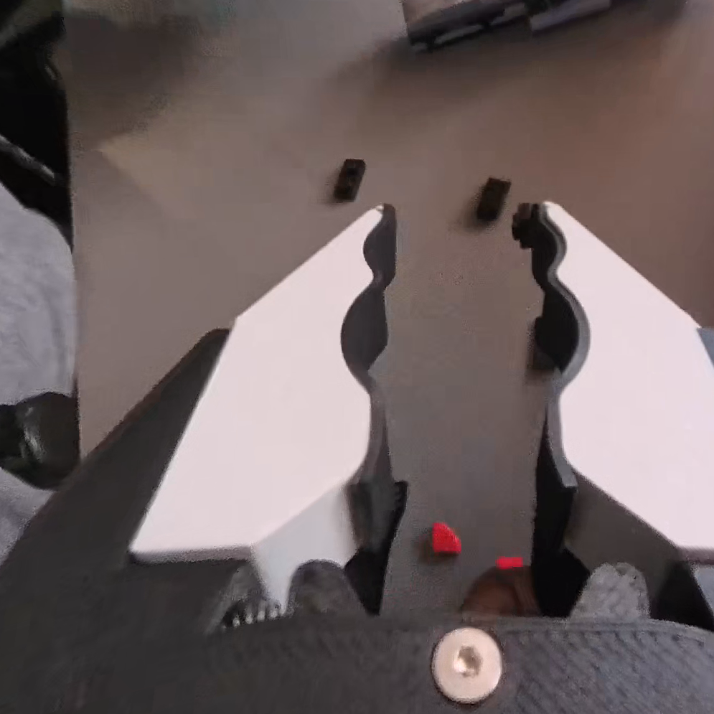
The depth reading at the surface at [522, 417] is 17.7 centimetres.
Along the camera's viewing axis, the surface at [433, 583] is 17.7 centimetres out.
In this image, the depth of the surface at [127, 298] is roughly 25.2 centimetres.
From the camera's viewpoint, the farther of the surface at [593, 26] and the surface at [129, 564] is the surface at [593, 26].
